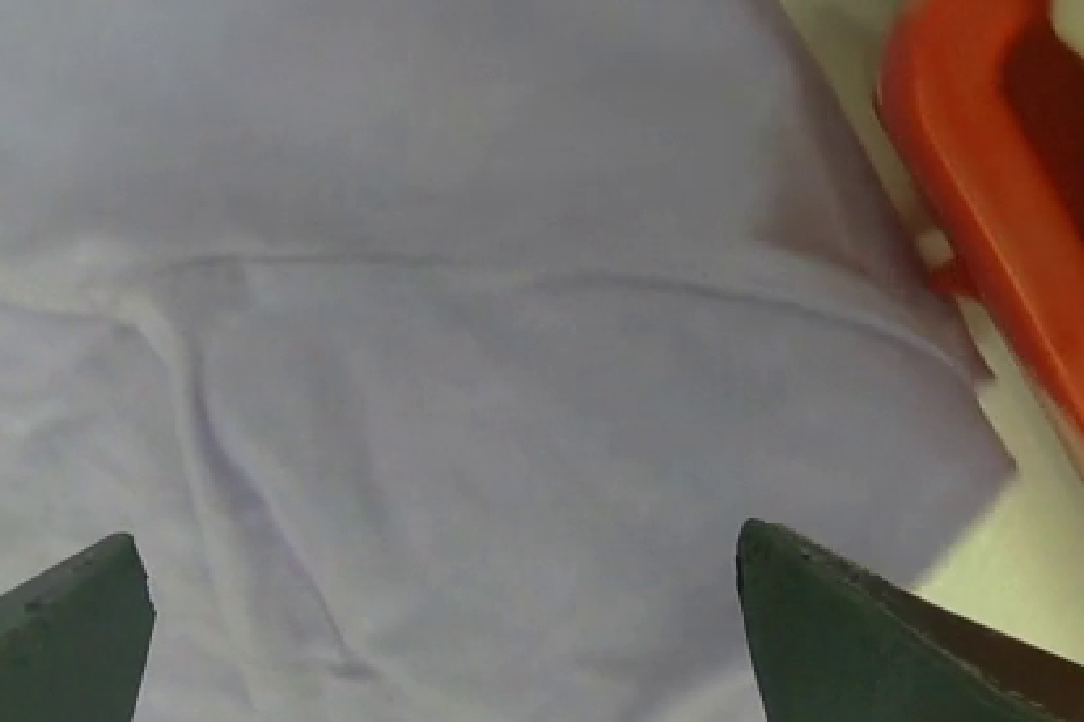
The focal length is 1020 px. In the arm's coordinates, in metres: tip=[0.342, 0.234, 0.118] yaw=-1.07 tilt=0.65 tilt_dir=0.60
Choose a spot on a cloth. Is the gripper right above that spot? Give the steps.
Cloth: at (341, 194)
Spot straight below the gripper: (483, 403)
Gap right in the picture ≈ -0.034 m
Gap up in the picture ≈ 0.050 m
Picture right, in the arm's axes = (cos(yaw), sin(yaw)) = (cos(-1.07), sin(-1.07)) = (0.480, -0.877)
Picture up, in the arm's axes = (-sin(yaw), cos(yaw)) = (0.877, 0.480)
Move = gap right * picture right + gap up * picture up = -0.034 * (0.480, -0.877) + 0.050 * (0.877, 0.480) = (0.028, 0.054) m
New position = tip + move = (0.342, 0.234) + (0.028, 0.054) = (0.370, 0.288) m
Distance to move = sqrt(0.028^2 + 0.054^2) = 0.061 m
Lined up (within 0.02 m)? 0.061 >= 0.02, so no
